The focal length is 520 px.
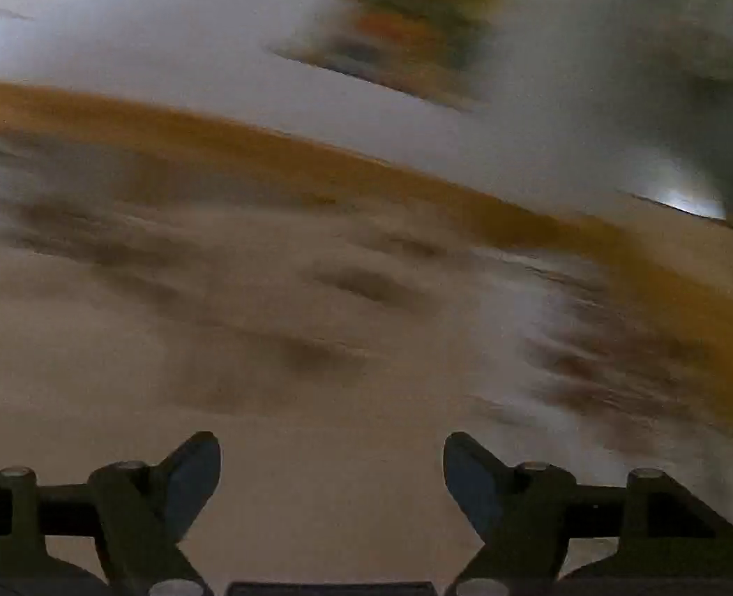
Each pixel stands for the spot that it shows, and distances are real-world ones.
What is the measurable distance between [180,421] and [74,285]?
0.174 metres

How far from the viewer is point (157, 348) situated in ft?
1.071

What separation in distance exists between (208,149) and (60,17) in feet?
0.904

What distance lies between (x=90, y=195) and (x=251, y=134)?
189mm

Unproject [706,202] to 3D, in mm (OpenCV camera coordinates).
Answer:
(367, -105, 469)

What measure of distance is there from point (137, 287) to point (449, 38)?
1.494 feet

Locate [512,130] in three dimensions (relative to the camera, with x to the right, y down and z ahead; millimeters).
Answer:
(183, -208, 611)

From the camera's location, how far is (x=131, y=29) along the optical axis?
505 mm

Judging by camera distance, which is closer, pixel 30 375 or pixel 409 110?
pixel 30 375

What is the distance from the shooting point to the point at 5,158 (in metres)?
0.447

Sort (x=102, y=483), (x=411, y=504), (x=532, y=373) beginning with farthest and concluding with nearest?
(x=532, y=373), (x=411, y=504), (x=102, y=483)

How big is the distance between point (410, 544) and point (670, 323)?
333 millimetres

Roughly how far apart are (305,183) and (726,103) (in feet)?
1.380

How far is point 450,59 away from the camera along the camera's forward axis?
57.6 cm

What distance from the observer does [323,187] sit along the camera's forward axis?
21.10 inches

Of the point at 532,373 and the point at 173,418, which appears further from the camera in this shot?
the point at 532,373

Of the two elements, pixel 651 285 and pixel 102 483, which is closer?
pixel 102 483

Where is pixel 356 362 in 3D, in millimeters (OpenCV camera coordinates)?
(-7, 43, 344)

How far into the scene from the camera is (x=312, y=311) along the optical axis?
0.358 m

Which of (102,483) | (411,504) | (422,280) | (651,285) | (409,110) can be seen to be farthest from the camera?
(409,110)

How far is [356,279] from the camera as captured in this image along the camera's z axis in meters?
0.383

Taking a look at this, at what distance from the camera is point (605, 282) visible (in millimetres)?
435

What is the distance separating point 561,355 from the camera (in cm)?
36.6
